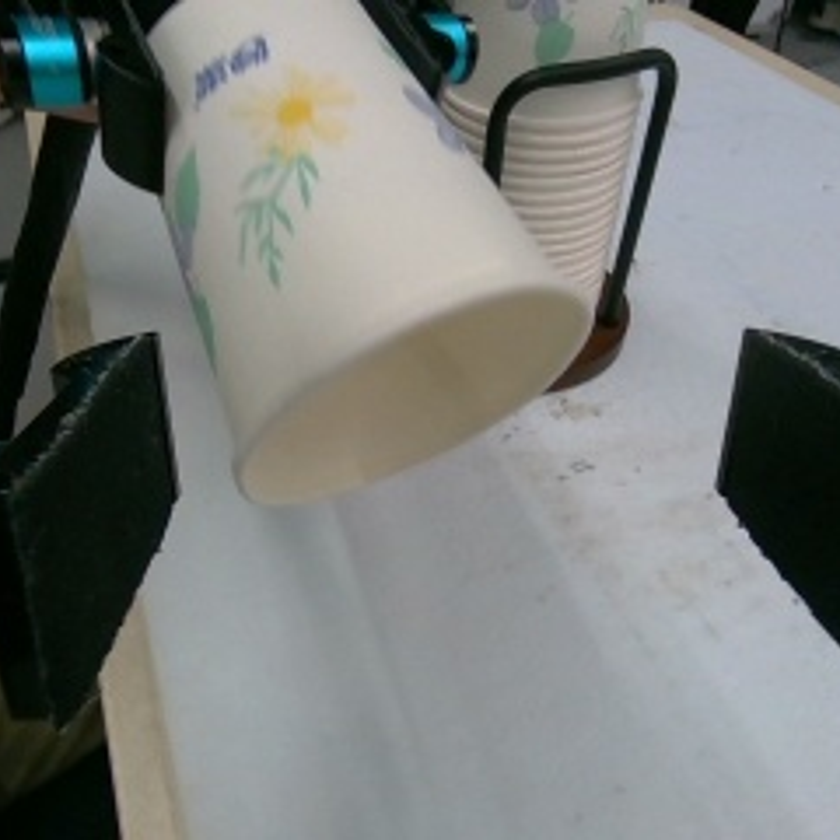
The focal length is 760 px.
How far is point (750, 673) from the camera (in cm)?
22.9
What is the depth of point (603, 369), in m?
0.324
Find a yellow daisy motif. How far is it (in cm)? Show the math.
Position in the image: (288, 113)
Endpoints: (264, 141), (340, 85)
Span in pixels = √((340 − 264)² + (141 − 85)²) = 94 px
Physical span ≈ 1.5 cm
Depth = focal length × physical span / span in pixels = 760 × 1.5 / 94 = 12.1 cm
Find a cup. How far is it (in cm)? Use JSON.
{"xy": [397, 320], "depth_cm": 10.5}
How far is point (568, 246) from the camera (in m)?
0.282
